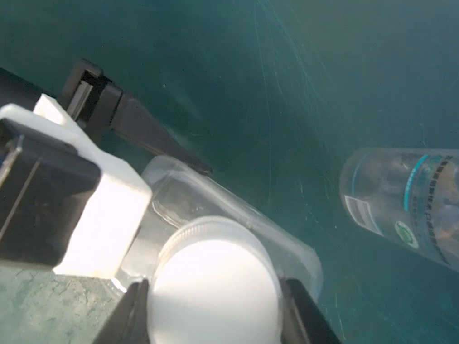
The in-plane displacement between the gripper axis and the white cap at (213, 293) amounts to 0.2 cm to the right and 1.1 cm up.
